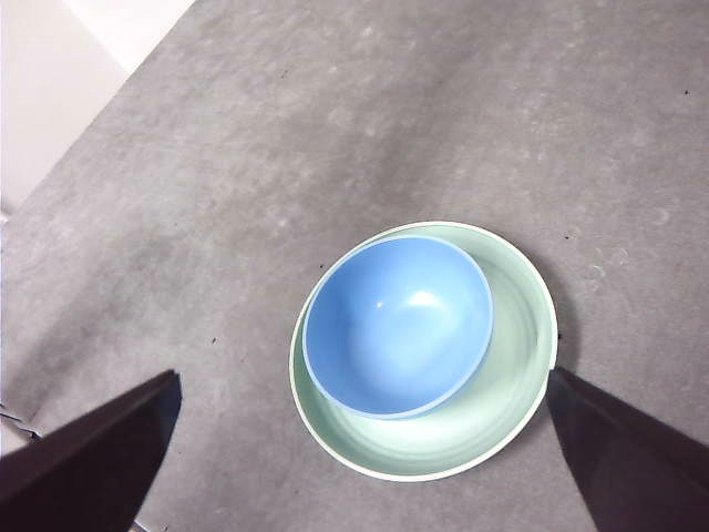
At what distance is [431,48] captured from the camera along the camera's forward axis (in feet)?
1.873

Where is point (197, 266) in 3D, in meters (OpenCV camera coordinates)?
(-0.175, 0.002, 0.527)

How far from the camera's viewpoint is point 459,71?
532 millimetres

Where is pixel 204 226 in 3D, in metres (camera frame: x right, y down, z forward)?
(-0.177, -0.042, 0.558)

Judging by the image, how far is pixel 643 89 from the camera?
0.431 metres

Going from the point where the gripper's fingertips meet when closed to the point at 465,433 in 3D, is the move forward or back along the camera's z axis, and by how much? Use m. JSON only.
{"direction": "forward", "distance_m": 0.215}

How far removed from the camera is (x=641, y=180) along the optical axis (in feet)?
1.268

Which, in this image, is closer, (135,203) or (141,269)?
(141,269)

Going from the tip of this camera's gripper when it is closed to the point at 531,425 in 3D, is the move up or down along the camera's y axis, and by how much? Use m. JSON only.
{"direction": "down", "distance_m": 0.075}

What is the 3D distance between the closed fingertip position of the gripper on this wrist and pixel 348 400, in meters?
0.226

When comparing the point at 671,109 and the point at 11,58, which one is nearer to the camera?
the point at 671,109

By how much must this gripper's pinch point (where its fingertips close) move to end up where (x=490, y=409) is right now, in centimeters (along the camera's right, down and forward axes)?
(8.5, 6.9, 21.7)

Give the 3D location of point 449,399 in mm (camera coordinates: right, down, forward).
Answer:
(53, 84, 311)

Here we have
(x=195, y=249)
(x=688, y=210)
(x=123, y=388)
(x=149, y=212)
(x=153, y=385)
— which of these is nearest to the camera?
(x=153, y=385)

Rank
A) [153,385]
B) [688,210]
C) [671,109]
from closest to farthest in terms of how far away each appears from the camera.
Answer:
1. [153,385]
2. [688,210]
3. [671,109]

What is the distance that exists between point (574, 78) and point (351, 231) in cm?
25.1

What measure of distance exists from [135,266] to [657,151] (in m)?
0.526

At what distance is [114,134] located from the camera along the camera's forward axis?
0.749m

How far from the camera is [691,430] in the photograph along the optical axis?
292mm

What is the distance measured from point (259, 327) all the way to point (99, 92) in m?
1.243

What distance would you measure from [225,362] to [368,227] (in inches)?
7.01

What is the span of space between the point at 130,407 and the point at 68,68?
150.7cm

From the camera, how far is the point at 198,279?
0.517 m

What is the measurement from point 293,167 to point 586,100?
0.981 feet

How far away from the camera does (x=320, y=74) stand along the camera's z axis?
2.059 feet

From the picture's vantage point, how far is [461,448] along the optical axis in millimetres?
334

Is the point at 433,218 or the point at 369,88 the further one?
the point at 369,88
